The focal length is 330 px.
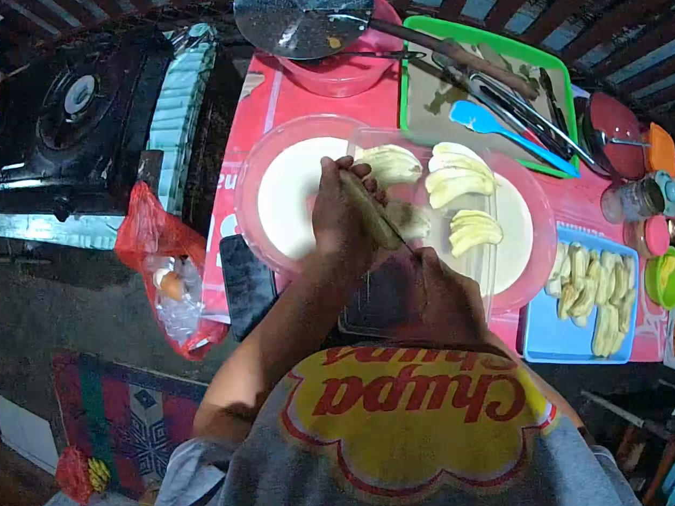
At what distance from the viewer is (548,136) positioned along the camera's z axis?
493 millimetres

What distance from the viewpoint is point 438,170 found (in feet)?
1.383

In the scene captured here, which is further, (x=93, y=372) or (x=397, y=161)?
(x=93, y=372)

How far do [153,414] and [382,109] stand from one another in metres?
1.516

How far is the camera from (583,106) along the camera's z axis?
0.489 metres

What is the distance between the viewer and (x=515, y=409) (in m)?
0.195

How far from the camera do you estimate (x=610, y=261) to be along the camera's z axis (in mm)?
494

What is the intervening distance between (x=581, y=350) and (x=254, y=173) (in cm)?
66.5

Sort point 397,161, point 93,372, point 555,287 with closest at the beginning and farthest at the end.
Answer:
point 397,161 → point 555,287 → point 93,372

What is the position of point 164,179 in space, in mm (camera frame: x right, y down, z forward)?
(-310, -137, 529)

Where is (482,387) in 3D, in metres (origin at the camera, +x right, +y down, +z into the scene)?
(0.109, 0.098, 0.215)

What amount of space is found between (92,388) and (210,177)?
140.2 centimetres

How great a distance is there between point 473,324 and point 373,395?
15.1 cm

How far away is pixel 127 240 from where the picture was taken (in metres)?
0.514

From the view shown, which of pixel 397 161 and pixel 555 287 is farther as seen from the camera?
pixel 555 287

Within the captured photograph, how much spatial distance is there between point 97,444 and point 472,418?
204.3 cm

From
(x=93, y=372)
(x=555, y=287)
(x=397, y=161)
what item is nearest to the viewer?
(x=397, y=161)

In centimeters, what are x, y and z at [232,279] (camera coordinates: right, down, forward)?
(-16.3, 3.9, 49.5)

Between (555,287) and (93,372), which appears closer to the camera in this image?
(555,287)

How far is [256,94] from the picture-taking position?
1.721 ft

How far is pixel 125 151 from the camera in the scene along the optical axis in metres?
0.461

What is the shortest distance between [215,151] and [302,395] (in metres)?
0.647

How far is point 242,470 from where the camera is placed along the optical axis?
0.165 meters
